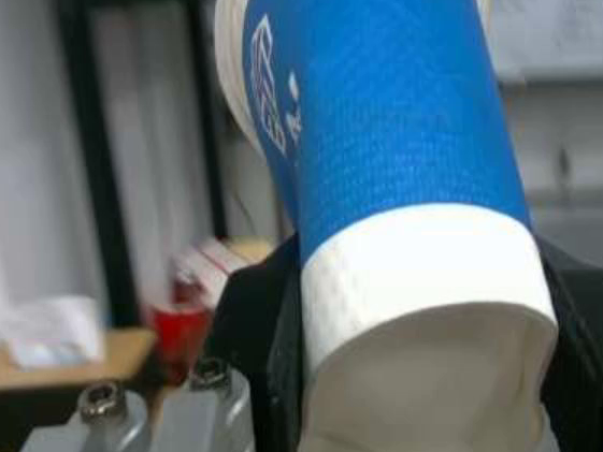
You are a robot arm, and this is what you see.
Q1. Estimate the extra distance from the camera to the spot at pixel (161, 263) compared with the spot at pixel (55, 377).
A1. Roughly 463 mm.

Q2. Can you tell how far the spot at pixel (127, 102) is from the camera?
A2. Roughly 992 mm.

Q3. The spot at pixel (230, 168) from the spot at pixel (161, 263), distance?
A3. Roughly 567 mm.

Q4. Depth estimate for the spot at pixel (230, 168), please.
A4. Roughly 1671 mm.

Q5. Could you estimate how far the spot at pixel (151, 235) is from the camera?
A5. Roughly 1094 mm.

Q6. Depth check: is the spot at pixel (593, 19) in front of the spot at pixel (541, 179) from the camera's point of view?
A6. Yes.

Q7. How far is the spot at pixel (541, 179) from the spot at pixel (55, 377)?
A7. Roughly 2249 mm.

